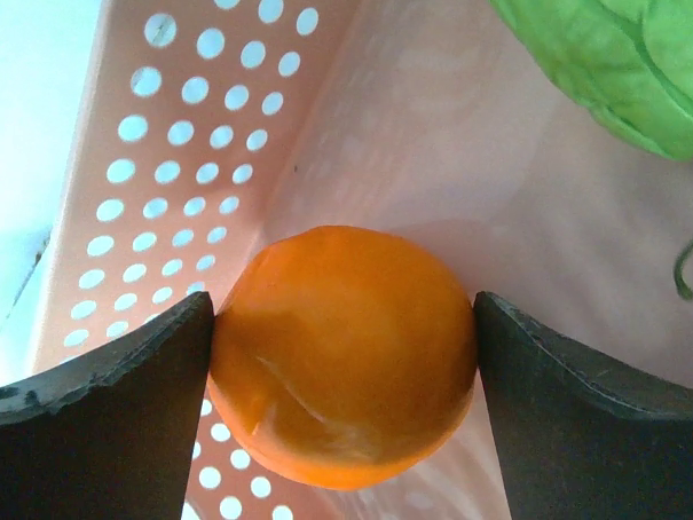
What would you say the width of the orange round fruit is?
0.069 metres

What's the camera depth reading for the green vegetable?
0.086 metres

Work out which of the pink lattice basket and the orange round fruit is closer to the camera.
the orange round fruit

